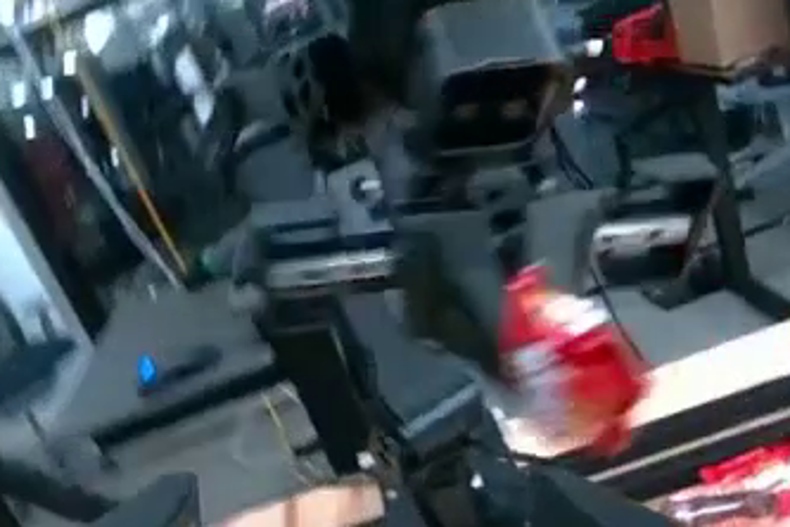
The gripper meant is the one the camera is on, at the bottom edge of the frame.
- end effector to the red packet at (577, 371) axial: 0.124 m
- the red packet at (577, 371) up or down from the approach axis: down
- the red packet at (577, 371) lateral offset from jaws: right by 0.073 m
